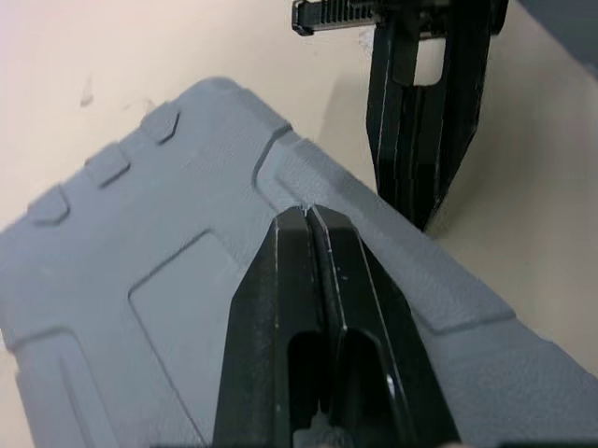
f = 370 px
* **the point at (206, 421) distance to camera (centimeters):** 8
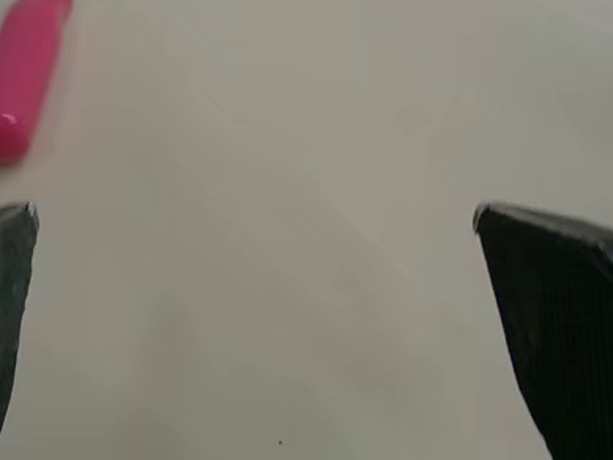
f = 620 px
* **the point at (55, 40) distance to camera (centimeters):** 22
